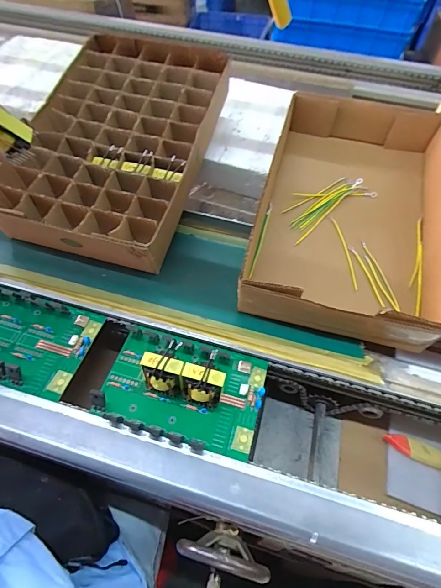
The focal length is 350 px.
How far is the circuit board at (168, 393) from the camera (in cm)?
38.4
